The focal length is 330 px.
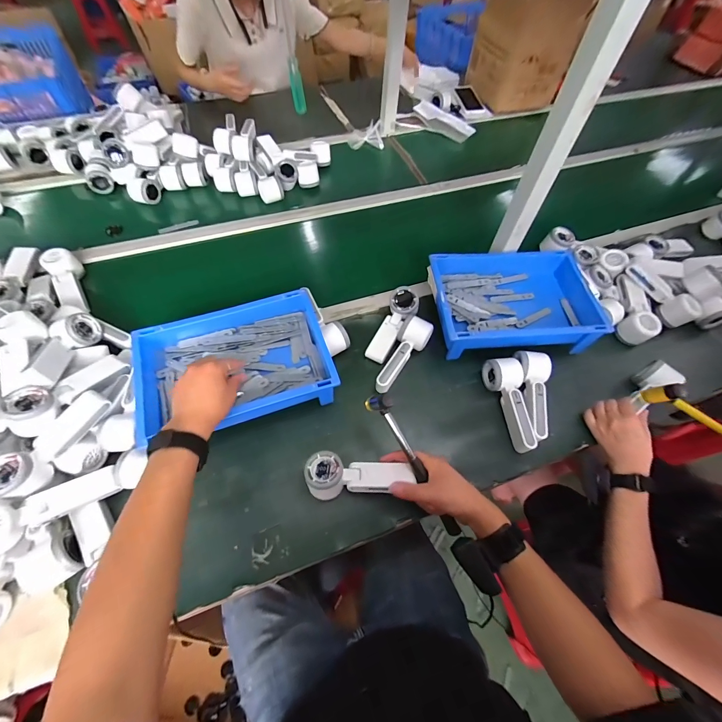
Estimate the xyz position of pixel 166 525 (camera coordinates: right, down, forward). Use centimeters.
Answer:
(-19.8, 16.8, 33.2)

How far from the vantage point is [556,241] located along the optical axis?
80.6 centimetres

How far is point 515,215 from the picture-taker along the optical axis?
0.651 m

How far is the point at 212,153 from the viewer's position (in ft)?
3.026

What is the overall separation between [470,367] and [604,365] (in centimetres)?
31.4

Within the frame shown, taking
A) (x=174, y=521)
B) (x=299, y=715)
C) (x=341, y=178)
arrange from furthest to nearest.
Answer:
(x=341, y=178)
(x=299, y=715)
(x=174, y=521)

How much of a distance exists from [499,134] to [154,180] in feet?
4.931

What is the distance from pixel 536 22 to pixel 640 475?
4.962 feet

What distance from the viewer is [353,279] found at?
117.4 cm

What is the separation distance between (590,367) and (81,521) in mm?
971

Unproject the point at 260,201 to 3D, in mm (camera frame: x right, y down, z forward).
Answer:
(-282, -448, 916)

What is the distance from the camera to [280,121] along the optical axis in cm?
143.3

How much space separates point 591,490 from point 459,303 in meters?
0.399

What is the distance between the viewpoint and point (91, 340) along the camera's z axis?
1.945 ft

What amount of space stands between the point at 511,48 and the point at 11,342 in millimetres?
1768

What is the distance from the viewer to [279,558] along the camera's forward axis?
484 millimetres

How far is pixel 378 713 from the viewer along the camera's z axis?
42.2 cm

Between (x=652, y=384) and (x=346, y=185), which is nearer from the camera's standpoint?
(x=652, y=384)

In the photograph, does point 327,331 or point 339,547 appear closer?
point 339,547

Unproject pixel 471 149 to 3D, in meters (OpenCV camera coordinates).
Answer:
(0.570, -1.089, 1.675)

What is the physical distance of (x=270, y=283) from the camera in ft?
3.756

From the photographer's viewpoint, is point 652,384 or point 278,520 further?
point 652,384

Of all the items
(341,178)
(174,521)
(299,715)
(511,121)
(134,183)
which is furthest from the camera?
(511,121)
